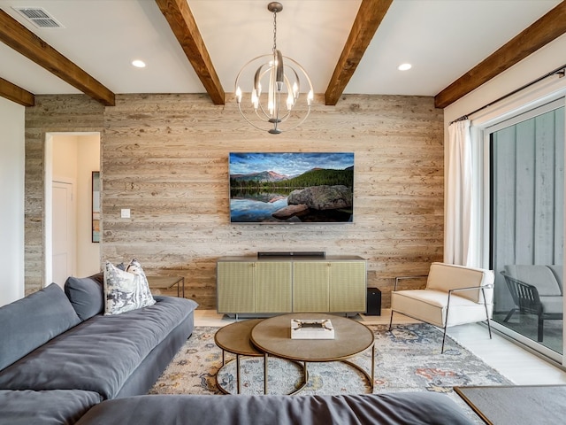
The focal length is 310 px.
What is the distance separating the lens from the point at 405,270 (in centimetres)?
403

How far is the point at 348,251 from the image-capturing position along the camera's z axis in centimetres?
400

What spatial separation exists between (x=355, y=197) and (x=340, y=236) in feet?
1.80

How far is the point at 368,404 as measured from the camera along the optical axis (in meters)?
1.15

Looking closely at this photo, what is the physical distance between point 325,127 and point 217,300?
2.51 meters

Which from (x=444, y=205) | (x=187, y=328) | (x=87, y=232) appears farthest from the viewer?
(x=87, y=232)

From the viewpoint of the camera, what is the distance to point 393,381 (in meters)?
2.25

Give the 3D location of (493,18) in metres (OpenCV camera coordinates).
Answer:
(1.64, -1.52, 2.40)

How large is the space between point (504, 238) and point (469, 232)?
33cm

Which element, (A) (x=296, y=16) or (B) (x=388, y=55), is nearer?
(A) (x=296, y=16)

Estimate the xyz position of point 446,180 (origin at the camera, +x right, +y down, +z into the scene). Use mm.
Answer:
(2095, -415, 3945)

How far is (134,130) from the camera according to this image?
13.0 ft

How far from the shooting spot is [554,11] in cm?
229

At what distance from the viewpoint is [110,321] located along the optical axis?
2246mm

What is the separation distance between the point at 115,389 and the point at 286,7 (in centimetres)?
269

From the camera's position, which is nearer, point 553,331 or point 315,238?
point 553,331

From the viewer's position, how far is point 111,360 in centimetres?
169

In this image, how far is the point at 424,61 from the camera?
3.10 metres

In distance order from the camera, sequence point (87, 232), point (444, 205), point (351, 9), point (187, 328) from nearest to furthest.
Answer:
point (351, 9) → point (187, 328) → point (444, 205) → point (87, 232)

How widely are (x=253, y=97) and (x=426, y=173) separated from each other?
9.15ft

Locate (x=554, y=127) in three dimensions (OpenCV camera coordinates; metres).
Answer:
(2.35, -0.73, 2.66)

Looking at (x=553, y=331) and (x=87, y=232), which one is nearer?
(x=553, y=331)

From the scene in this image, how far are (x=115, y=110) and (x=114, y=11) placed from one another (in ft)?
6.04
